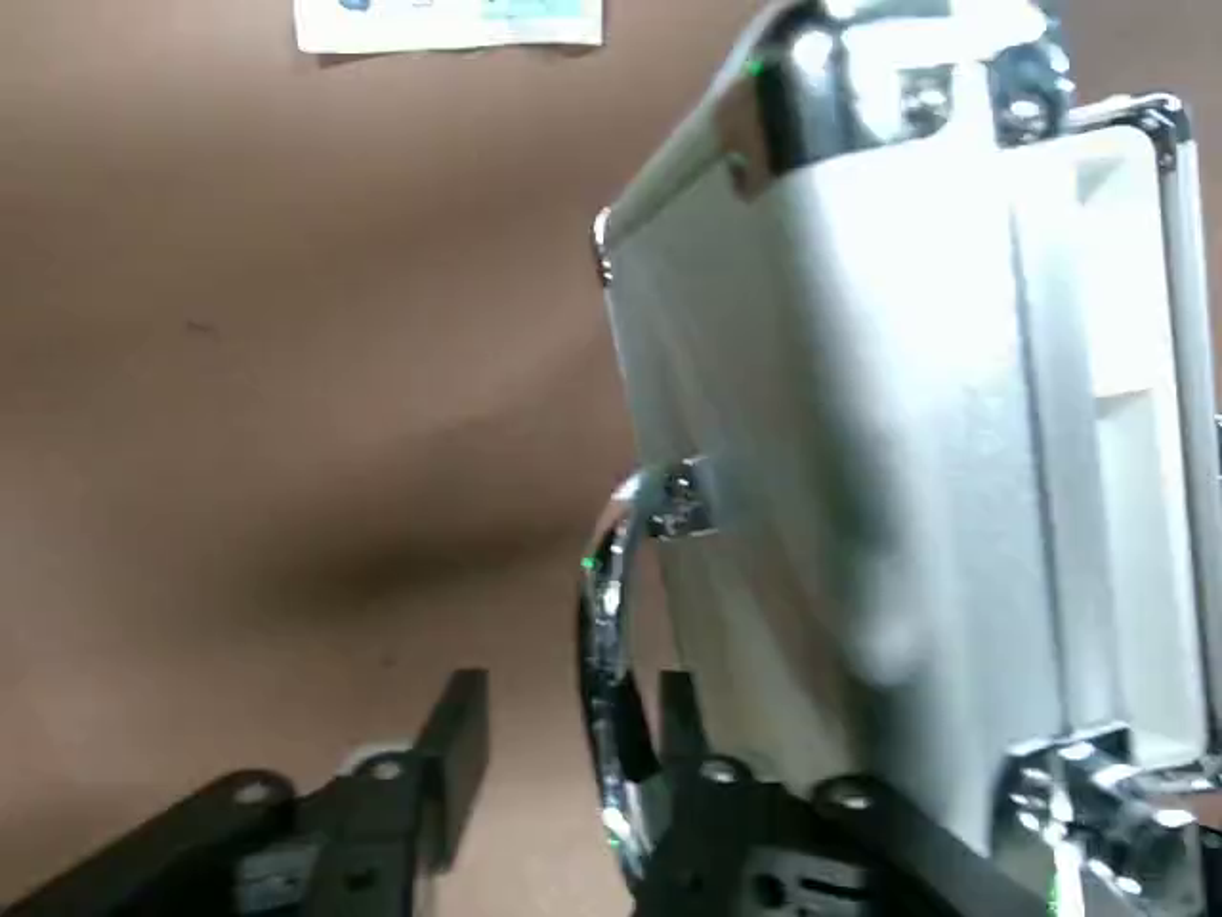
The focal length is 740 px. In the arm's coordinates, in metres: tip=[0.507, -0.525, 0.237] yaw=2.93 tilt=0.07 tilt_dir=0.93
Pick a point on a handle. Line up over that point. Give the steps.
Handle: at (608, 640)
Spot straight below the gripper: (575, 709)
Offset right in the picture: about 0.007 m
Offset up in the picture: about 0.018 m
Picture right, in the arm's axes = (cos(yaw), sin(yaw)) = (cos(2.93), sin(2.93)) = (-0.978, 0.210)
Picture up, in the arm's axes = (-sin(yaw), cos(yaw)) = (-0.210, -0.978)
Move = offset right * picture right + offset up * picture up = 0.007 * (-0.978, 0.210) + 0.018 * (-0.210, -0.978) = (-0.011, -0.016) m
New position = tip + move = (0.507, -0.525) + (-0.011, -0.016) = (0.496, -0.541) m
Distance to move = sqrt((-0.011)^2 + (-0.016)^2) = 0.019 m
Lined up before the move (within 0.02 m)? 0.019 < 0.02, so yes
